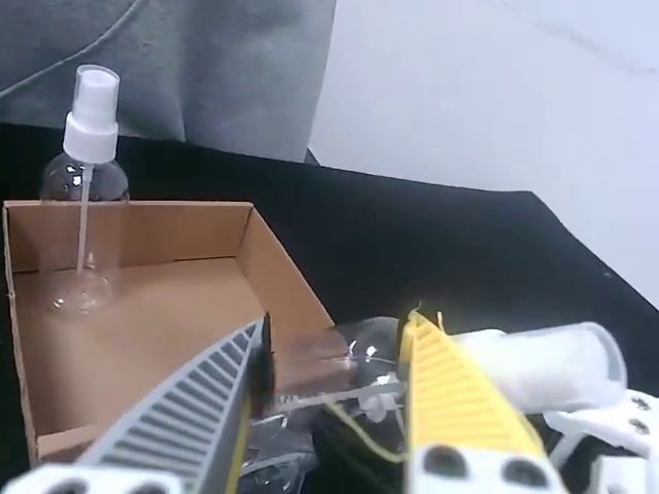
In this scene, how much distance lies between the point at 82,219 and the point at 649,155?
0.67 m

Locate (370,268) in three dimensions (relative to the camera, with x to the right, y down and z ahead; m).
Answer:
(0.047, 0.024, 0.429)

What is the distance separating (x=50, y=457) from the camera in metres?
0.17

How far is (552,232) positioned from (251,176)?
1.423 feet

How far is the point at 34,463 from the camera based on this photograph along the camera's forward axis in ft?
0.61

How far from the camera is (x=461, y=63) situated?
0.85 m

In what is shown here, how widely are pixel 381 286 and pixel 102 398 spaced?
24.1 cm

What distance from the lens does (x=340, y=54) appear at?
1114 mm

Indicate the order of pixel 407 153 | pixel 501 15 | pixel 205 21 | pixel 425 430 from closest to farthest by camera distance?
pixel 425 430, pixel 205 21, pixel 501 15, pixel 407 153

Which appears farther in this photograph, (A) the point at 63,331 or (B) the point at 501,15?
(B) the point at 501,15

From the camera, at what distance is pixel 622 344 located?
1.595 feet

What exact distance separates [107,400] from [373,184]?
0.39 m

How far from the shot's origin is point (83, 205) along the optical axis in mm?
247

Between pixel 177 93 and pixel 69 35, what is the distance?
111 mm

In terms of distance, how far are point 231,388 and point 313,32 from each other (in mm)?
480

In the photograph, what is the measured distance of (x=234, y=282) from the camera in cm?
35.5

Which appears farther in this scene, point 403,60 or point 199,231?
point 403,60

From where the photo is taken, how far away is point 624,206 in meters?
0.64

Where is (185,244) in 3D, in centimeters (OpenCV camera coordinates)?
(-9.8, 0.2, 34.4)

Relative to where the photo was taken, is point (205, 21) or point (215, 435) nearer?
point (215, 435)

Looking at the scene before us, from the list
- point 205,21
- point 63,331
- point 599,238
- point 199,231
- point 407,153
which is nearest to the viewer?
point 63,331

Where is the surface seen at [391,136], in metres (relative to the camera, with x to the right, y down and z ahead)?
(0.154, -0.225, 0.996)

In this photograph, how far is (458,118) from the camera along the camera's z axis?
859mm
